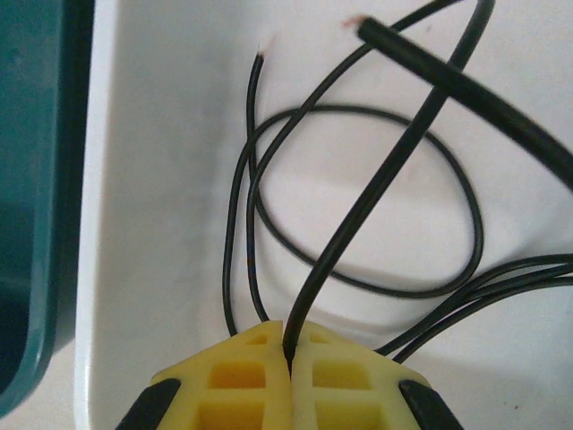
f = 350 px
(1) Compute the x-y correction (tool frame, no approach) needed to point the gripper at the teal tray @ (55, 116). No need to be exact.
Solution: left: 5cm; up: 6cm
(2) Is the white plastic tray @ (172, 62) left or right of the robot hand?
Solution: left
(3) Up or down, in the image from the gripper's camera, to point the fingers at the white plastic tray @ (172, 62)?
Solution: up
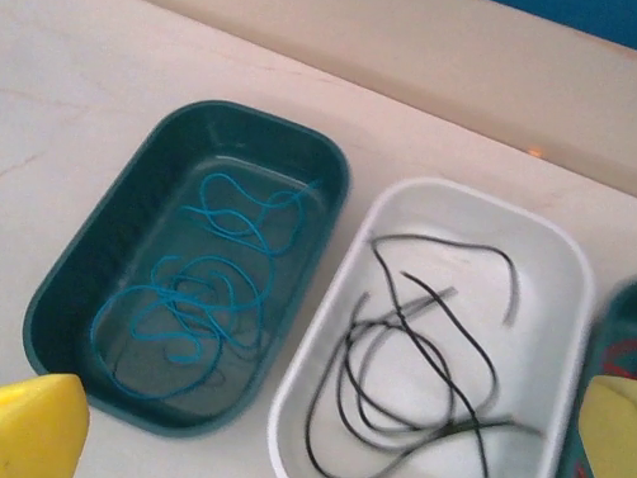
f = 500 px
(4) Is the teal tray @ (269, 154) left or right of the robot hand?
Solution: left
